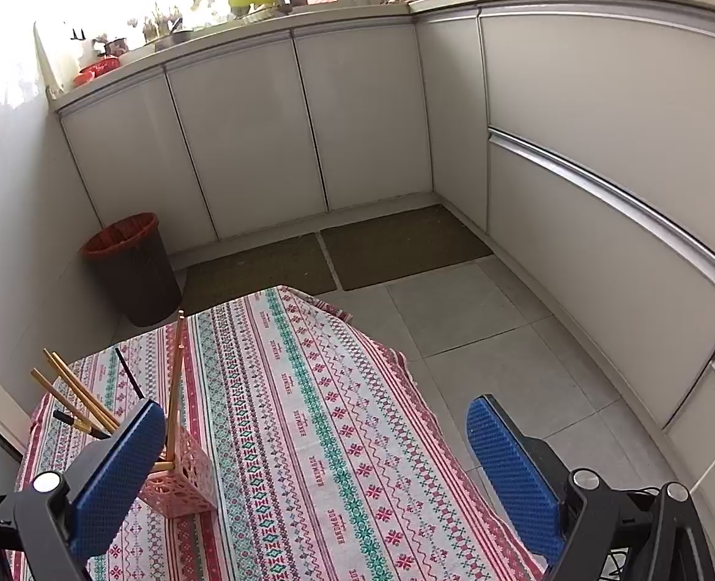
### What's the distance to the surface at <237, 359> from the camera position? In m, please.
0.532 meters.

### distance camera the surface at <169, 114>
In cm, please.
96.6 centimeters.

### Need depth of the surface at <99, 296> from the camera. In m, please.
0.996 meters.

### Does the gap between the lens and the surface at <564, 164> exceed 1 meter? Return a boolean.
False

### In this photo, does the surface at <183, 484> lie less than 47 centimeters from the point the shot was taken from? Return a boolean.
True

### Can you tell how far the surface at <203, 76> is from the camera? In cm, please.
93.3 centimeters.

